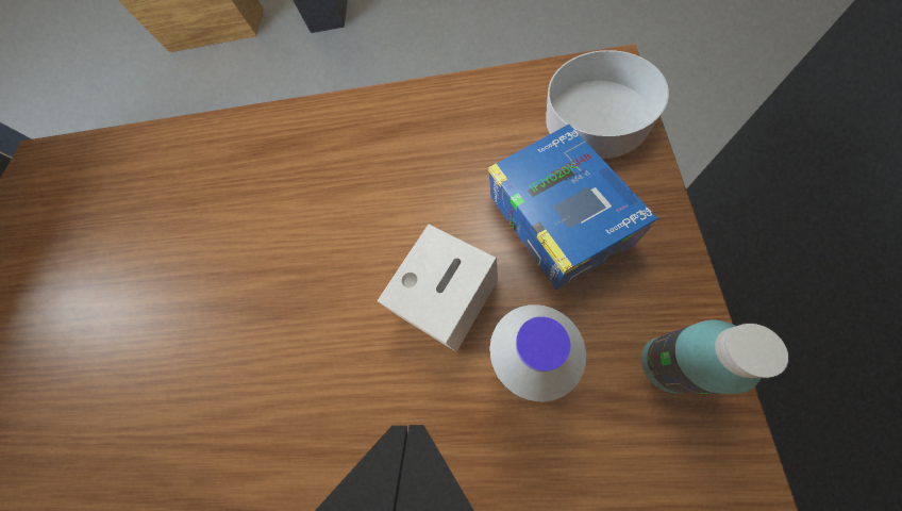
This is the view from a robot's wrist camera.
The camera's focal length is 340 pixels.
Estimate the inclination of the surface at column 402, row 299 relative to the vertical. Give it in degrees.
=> 90°
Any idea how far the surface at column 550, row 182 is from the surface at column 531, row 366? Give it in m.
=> 0.19 m
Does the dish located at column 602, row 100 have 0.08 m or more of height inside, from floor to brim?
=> no
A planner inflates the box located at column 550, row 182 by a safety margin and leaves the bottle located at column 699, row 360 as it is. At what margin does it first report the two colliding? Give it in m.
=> 0.08 m
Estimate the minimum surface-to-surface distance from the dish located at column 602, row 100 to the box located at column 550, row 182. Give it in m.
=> 0.01 m
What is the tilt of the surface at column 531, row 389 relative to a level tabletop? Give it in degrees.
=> 55°
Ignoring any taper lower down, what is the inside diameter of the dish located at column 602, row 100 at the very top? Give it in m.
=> 0.12 m
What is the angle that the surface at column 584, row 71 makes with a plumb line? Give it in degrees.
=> 3°
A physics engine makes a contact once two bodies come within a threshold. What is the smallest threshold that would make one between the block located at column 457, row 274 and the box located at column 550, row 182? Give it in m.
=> 0.04 m
